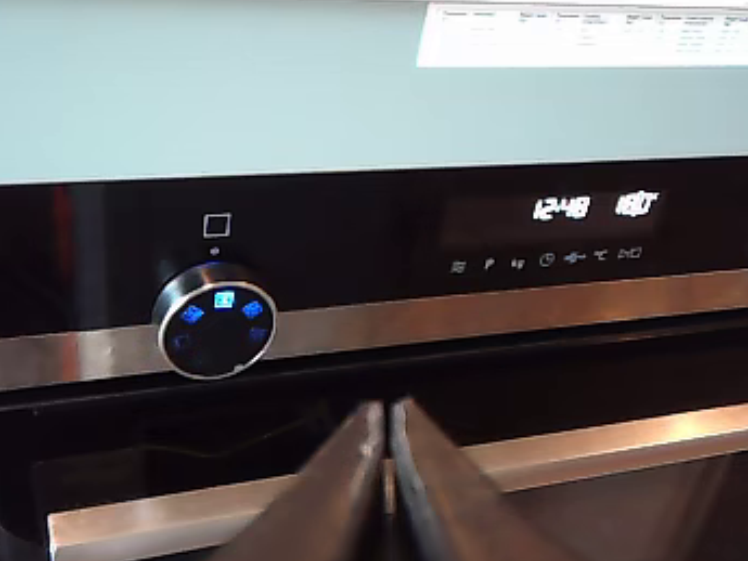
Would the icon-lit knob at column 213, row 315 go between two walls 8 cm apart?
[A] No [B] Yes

[B] Yes

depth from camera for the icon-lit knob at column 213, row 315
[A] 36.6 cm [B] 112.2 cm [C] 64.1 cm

[A] 36.6 cm

